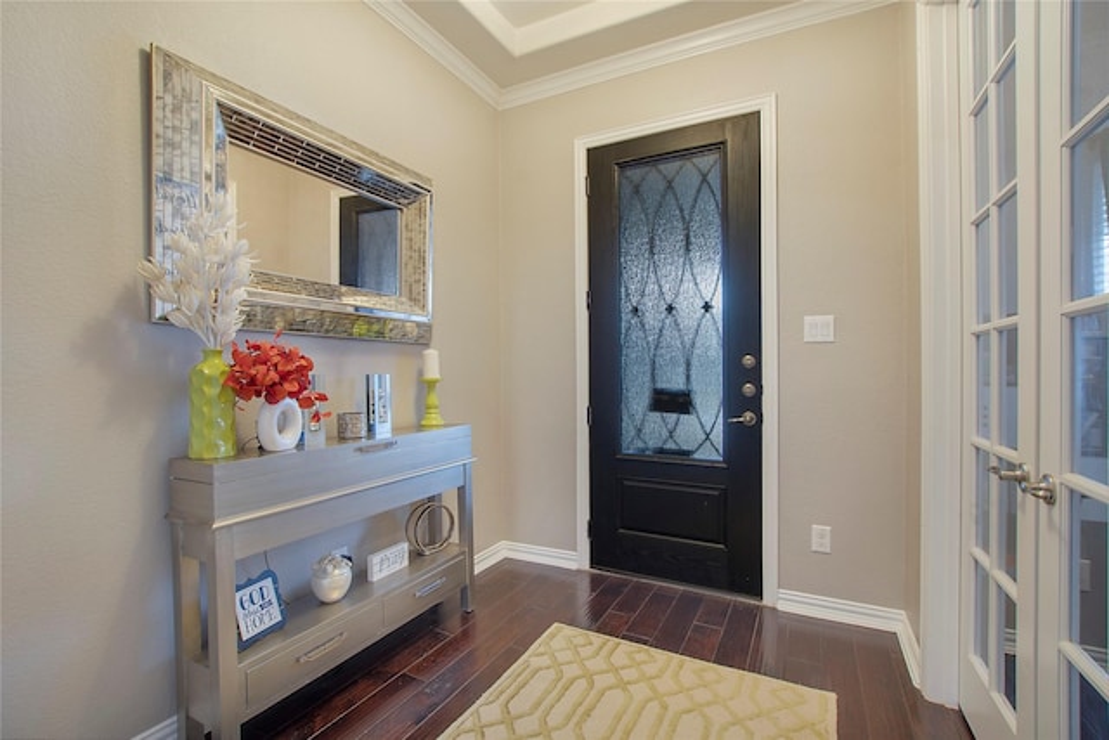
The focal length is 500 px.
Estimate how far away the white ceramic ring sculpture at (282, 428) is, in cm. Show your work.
Opposite edges: (284, 399), (284, 451)
Physical size ≈ 16.5 cm
Size in the image = 451 - 399 = 52 px
Distance from the camera = focal length × physical size / size in the image = 500 × 16.5 / 52 = 158.7 cm
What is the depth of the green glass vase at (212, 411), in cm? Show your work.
Opposite edges: (212, 349), (212, 459)
Physical size ≈ 31.7 cm
Size in the image = 459 - 349 = 110 px
Distance from the camera = focal length × physical size / size in the image = 500 × 31.7 / 110 = 144.1 cm
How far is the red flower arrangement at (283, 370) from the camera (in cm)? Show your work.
Opposite edges: (232, 343), (328, 400)
Physical size ≈ 33.0 cm
Size in the image = √((328 - 232)² + (400 - 343)²) = 112 px
Distance from the camera = focal length × physical size / size in the image = 500 × 33.0 / 112 = 147.3 cm
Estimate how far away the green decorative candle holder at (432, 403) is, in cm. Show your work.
Opposite edges: (432, 379), (431, 428)
Physical size ≈ 22.7 cm
Size in the image = √((432 - 431)² + (428 - 379)²) = 49 px
Distance from the camera = focal length × physical size / size in the image = 500 × 22.7 / 49 = 231.6 cm
